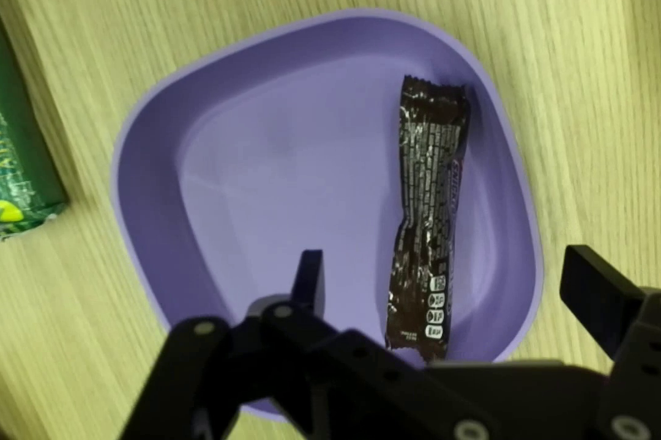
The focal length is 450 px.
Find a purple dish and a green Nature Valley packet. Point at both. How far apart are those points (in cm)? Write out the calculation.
Purple dish: at (288, 177), depth ~ 22.7 cm
Green Nature Valley packet: at (7, 128), depth ~ 21.3 cm
Difference across the image ~ 13.3 cm
Depth difference = 22.7 - 21.3 = 1.4 cm
Total distance = sqrt(difference across the image**2 + depth difference**2) = sqrt(13.3**2 + 1.4**2) = 13.4 cm
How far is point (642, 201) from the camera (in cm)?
22.0
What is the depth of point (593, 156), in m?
0.22
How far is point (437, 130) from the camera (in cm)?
18.6
